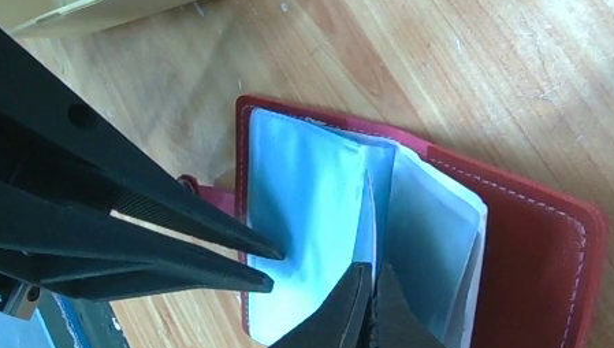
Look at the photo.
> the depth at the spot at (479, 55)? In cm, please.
It's about 15.4cm away.
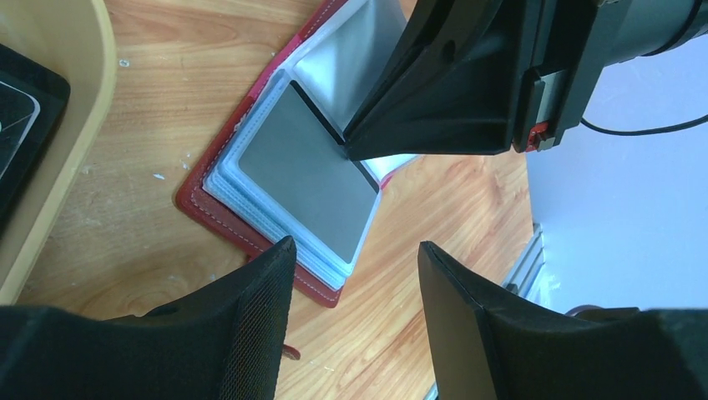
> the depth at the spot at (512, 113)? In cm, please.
It's about 14.6cm away.
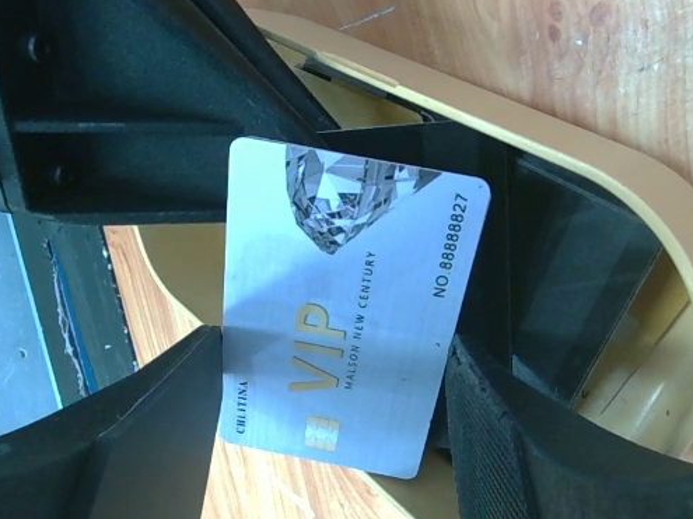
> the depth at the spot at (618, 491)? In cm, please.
It's about 4.8cm away.
